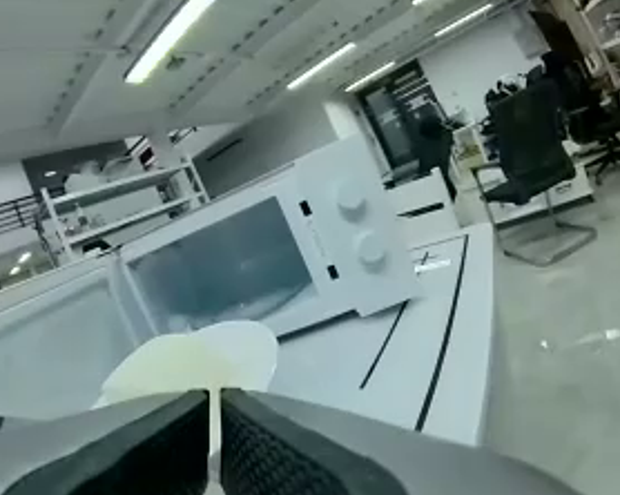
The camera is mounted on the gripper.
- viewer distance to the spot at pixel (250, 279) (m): 0.56
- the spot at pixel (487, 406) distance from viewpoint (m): 0.28
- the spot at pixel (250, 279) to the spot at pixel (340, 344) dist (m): 0.18
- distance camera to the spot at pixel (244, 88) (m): 4.27
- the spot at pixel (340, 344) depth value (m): 0.48
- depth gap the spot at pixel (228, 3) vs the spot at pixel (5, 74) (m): 0.96
